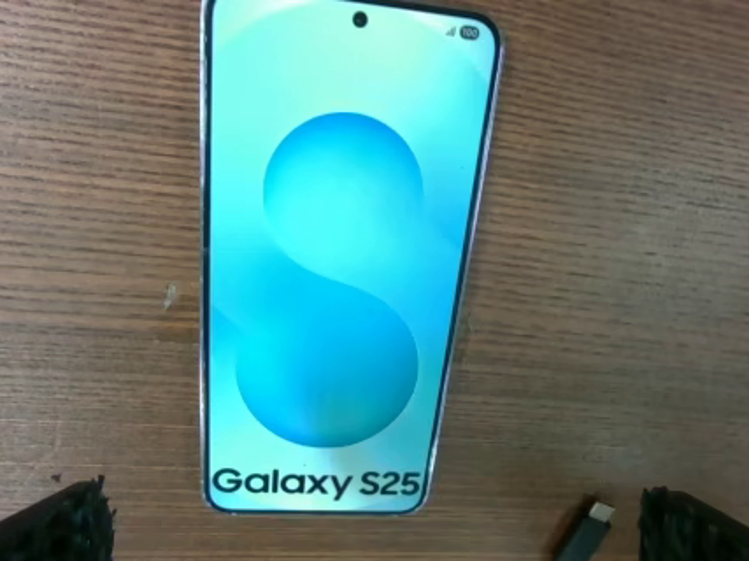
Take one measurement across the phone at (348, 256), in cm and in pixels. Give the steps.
Physical span ≈ 6.9 cm
Edges: (203, 254), (466, 258)
Span in pixels = sqrt((466 - 203)^2 + (258 - 254)^2) = 263 px
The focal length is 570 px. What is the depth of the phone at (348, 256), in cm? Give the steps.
Distance from the camera = focal length * physical span / span in pixels = 570 * 6.9 / 263 = 15.0 cm
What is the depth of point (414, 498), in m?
0.182
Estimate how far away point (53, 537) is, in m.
0.080
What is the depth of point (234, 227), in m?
0.144
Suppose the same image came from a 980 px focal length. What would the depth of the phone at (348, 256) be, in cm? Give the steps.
Distance from the camera = focal length * physical span / span in pixels = 980 * 6.9 / 263 = 25.7 cm
